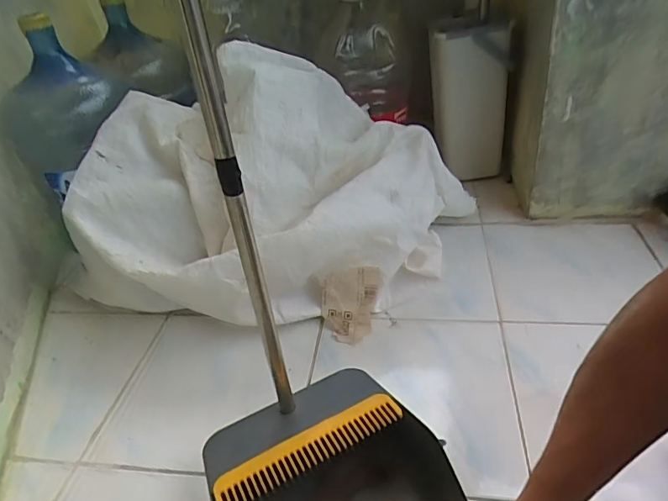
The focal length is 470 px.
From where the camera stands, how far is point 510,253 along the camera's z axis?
0.945 metres

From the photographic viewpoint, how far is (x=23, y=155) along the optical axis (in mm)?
862

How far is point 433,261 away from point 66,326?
0.675 m

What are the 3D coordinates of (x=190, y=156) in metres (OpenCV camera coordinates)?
(-0.239, -0.156, 0.782)

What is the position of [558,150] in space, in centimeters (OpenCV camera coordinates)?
(40.7, -18.1, 85.5)

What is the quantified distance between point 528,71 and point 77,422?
99.2cm

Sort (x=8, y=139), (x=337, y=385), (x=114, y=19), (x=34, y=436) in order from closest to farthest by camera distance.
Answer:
(x=337, y=385) → (x=34, y=436) → (x=8, y=139) → (x=114, y=19)

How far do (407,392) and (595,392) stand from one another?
14.12 inches

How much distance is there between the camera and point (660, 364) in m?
0.332

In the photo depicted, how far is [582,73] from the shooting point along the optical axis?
755 mm

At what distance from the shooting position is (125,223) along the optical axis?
754 mm

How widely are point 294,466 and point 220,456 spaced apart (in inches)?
4.56

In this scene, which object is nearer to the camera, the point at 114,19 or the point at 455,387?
the point at 455,387

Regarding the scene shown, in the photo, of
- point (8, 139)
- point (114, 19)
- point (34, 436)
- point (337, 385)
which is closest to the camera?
point (337, 385)

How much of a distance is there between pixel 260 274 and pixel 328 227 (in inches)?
9.09

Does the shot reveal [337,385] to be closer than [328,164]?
Yes

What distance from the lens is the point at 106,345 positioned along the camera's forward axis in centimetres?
81.1

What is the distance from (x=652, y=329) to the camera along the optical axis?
330 mm

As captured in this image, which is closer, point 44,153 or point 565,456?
point 565,456

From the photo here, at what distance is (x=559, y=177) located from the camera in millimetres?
894

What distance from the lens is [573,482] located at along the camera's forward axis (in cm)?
35.3

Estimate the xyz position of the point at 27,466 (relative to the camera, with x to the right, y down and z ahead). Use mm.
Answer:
(-427, 301, 656)

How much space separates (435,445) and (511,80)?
69.2 centimetres
